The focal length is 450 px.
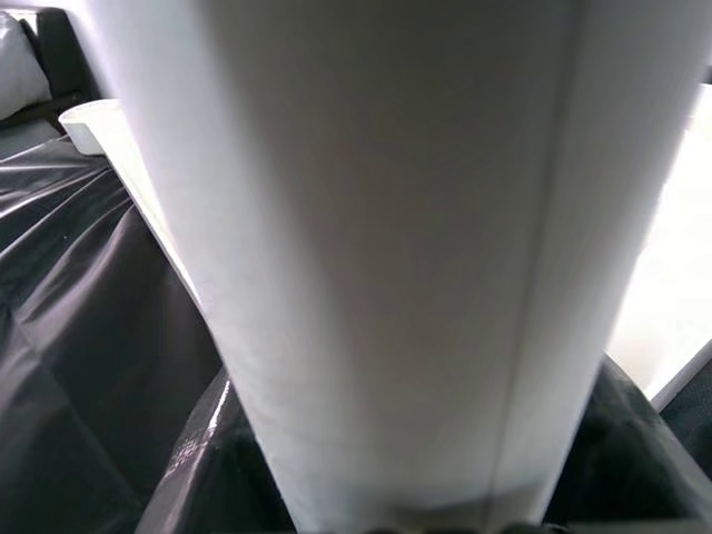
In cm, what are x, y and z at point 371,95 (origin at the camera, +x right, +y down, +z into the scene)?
(0.1, -1.4, 3.8)

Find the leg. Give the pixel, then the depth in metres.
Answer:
(378, 255), 0.046 metres

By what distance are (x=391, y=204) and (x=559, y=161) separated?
0.054 ft

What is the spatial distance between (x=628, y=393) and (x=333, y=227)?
5.0 cm

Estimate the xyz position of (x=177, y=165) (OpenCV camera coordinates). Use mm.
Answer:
(-19, -10, 48)

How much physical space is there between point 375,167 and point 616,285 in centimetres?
3.7

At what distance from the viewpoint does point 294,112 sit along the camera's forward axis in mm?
39

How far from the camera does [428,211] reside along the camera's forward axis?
0.142 feet

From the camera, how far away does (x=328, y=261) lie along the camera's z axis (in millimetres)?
46

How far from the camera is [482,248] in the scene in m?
0.046

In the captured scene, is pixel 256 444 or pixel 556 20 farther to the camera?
pixel 256 444

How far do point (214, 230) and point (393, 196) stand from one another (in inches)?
0.81

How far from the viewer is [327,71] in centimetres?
3.7

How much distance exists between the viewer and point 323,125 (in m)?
0.040

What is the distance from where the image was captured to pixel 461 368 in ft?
0.180

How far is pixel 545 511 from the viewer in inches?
2.61

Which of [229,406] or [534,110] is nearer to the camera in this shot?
[534,110]
